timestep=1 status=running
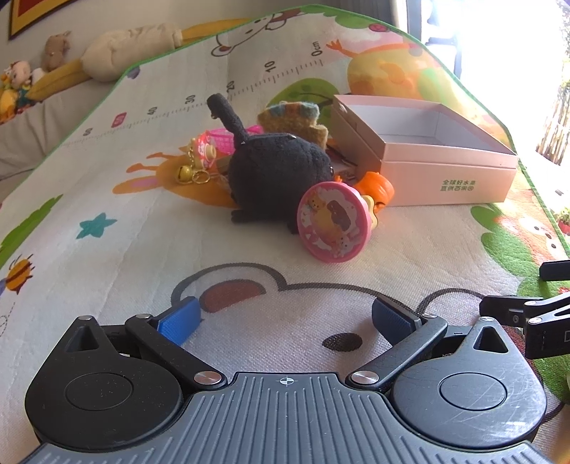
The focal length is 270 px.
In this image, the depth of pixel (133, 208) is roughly 24.9 cm.
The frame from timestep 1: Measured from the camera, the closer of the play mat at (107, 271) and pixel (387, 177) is the play mat at (107, 271).
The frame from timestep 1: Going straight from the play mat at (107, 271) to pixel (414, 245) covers 25.1 cm.
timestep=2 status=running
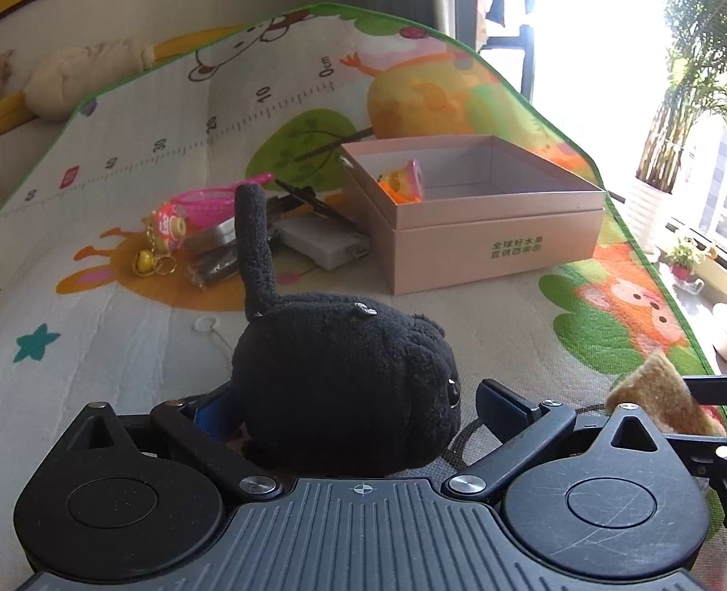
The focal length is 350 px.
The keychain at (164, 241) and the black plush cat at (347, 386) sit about 26.1 cm from each other.
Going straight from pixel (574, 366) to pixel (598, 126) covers 261.0 cm.
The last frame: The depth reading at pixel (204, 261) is 25.5 cm.
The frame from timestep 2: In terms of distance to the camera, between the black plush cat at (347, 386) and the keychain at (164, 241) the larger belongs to the keychain.
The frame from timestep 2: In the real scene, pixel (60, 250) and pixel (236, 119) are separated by 32.5 cm, point to point.
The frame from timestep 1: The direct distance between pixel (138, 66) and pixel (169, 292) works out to 80.1 cm.
